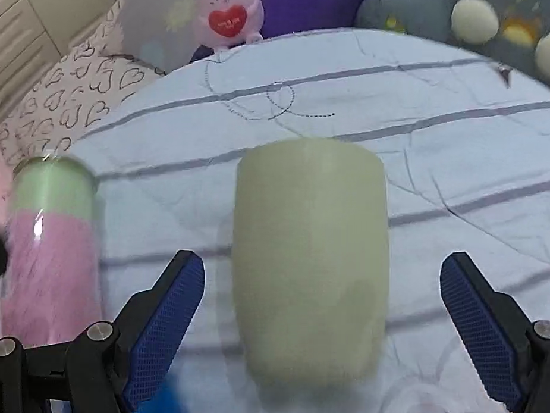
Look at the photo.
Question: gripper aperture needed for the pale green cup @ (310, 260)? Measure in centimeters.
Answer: Close to 6.9 centimeters.

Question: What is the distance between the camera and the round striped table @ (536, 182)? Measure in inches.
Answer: I'd say 8.5 inches.

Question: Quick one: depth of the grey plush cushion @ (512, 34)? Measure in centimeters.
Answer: The grey plush cushion @ (512, 34) sits about 59.4 centimeters away.

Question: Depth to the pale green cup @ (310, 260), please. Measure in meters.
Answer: Roughly 0.138 meters from the viewpoint.

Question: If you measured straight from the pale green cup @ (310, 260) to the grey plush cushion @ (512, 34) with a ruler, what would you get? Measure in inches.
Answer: That's roughly 25.5 inches.

